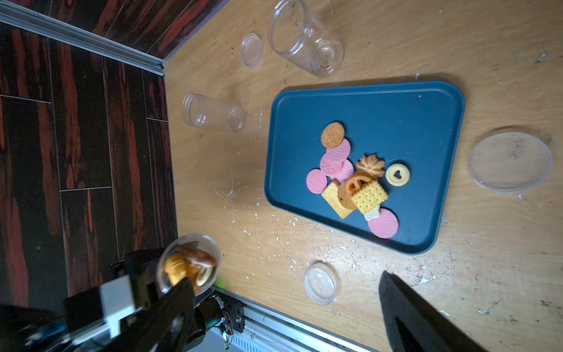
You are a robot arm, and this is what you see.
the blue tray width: 31 cm
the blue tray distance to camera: 28 cm
